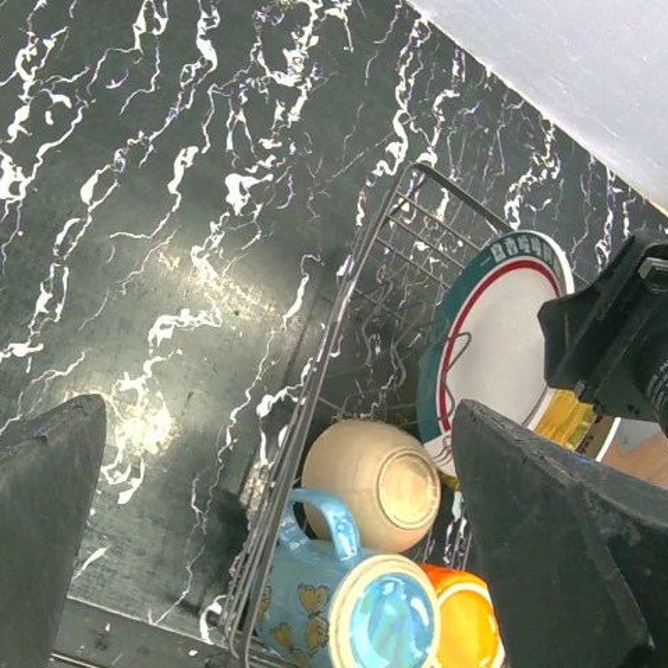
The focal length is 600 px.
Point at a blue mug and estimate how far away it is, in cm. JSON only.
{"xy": [347, 615], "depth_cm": 34.9}
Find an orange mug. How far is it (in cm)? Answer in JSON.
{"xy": [471, 639], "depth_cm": 42.0}
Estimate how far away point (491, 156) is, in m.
0.710
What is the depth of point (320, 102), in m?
0.607
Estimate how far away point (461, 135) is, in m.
0.693
